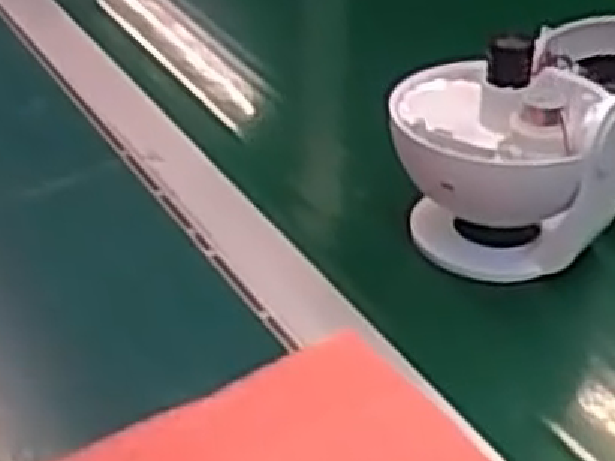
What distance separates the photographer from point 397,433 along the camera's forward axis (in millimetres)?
504

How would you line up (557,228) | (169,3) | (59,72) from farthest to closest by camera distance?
(169,3) > (59,72) > (557,228)

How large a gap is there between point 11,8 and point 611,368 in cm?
56.7

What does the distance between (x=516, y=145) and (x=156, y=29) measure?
0.705 meters

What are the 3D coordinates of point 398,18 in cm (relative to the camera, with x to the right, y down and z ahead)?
(9.0, -20.8, 116.8)

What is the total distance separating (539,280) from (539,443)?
4.06 inches

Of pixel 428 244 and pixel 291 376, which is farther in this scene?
pixel 428 244

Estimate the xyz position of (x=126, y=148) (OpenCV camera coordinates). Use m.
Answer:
(-0.111, -0.050, 0.732)

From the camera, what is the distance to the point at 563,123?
56.9 cm

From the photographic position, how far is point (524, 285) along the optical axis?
24.48 inches

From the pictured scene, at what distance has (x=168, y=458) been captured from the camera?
499mm

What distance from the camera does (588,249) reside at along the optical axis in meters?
0.627

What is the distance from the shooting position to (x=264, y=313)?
1.960ft

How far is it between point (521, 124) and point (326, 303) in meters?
0.129

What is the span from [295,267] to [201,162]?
0.428ft

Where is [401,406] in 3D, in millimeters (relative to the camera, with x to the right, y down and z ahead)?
(41, 76, 520)

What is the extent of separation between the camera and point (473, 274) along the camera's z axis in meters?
0.627

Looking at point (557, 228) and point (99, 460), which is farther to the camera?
point (557, 228)

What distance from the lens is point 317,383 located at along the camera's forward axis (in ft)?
1.741

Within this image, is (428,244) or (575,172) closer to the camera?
(575,172)

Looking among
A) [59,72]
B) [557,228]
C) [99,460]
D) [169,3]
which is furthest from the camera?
[169,3]

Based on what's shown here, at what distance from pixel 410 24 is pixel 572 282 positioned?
0.591 meters

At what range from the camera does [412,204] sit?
675 mm
